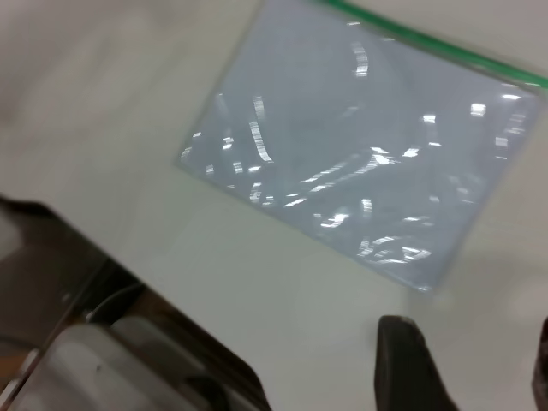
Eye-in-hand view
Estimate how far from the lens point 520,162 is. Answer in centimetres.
50.1 cm
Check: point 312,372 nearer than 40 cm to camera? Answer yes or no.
no
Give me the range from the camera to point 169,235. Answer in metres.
0.584 m
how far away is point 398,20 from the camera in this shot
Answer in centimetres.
53.8 cm
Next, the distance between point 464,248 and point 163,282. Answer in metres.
0.318 m
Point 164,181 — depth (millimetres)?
590 mm
